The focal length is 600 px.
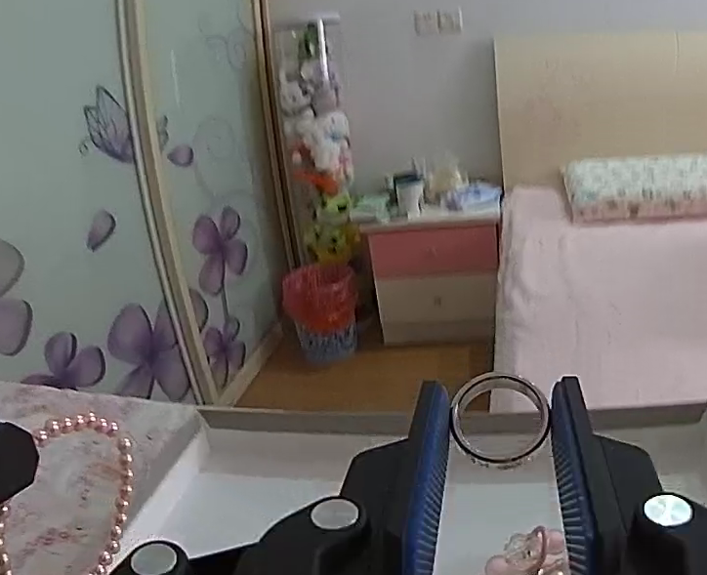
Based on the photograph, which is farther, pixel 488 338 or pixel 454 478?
pixel 488 338

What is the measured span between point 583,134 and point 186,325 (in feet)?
4.788

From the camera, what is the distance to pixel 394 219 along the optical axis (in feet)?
6.542

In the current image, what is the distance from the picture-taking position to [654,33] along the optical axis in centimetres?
177.1

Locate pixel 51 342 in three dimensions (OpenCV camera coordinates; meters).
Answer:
(-0.678, 0.127, 1.213)

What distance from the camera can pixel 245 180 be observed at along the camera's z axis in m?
2.103

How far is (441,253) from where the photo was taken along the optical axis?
1.954 meters

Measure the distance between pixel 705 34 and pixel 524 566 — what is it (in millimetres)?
2120

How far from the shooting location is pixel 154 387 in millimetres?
1578

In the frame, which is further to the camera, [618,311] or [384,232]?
[384,232]

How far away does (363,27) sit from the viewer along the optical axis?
6.910 feet

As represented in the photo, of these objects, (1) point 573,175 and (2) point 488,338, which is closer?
(1) point 573,175

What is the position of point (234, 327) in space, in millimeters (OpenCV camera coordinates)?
(-399, 134, 1985)

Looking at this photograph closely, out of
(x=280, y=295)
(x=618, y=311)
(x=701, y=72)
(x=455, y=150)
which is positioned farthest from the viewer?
(x=280, y=295)

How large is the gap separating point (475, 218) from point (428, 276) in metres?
0.257

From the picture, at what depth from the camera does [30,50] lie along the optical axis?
1120mm

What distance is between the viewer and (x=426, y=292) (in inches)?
79.57

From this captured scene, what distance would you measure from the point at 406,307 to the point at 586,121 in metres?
0.905

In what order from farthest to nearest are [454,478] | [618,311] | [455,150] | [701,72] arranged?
[455,150], [701,72], [618,311], [454,478]

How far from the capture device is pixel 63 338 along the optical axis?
1.255m

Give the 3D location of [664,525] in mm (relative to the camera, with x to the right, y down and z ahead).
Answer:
(39, 33, 68)

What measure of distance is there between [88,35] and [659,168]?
68.63 inches

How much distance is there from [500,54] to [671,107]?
2.107ft
